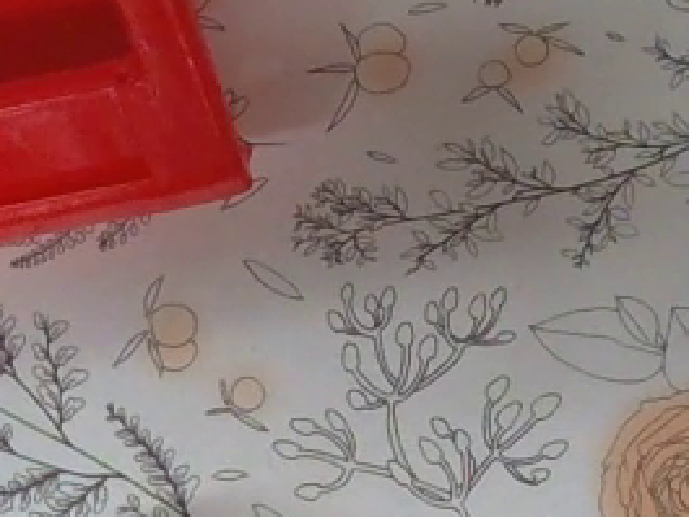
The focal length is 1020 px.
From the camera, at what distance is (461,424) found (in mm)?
195

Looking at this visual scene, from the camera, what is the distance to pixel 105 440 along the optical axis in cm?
20.4

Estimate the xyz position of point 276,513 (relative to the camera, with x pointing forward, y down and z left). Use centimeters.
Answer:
(19.7, 4.9, 1.3)

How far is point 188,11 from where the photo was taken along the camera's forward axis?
0.517ft

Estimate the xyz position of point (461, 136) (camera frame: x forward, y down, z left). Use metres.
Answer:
(0.204, -0.024, -0.024)

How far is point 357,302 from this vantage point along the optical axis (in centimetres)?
20.1

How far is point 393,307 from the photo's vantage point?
20.0cm

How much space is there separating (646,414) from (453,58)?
8.1 centimetres

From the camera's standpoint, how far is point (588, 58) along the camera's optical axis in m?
0.203

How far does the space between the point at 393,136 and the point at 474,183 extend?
1.9 centimetres

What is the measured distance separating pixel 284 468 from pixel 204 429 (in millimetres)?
18

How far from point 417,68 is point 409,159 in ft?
0.063

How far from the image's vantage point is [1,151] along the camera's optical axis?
0.173 m

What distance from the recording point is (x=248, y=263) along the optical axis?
0.205 m

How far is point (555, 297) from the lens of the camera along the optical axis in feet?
0.643

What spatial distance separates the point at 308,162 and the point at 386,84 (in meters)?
0.022

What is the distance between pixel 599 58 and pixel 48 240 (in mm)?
118

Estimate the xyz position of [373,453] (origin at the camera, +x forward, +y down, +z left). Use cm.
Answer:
(19.6, 3.8, -0.6)
